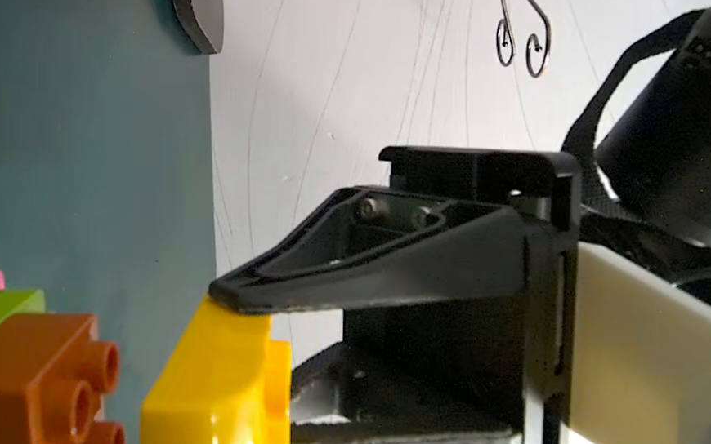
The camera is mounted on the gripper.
Q1. From this vantage point, how far off is pixel (288, 304)? Measure in cm.
A1. 13.4

Q2. am i right that pixel (419, 85) is further from camera than pixel (196, 157)
Yes or no?
A2. yes

Q3. I want to know how far pixel (196, 157) is from pixel (358, 108). Measure in cm.
A3. 23.9

Q4. Could you estimate how much farther pixel (358, 108) is from the camera than pixel (548, 302)? Measure in cm.
A4. 54.3

Q5. Where along the depth axis is pixel (534, 160), counting from the camera? Measure in cm.
A5. 17.6

Q6. What's the depth of pixel (685, 157) in this frame? Measure in cm.
A6. 21.6

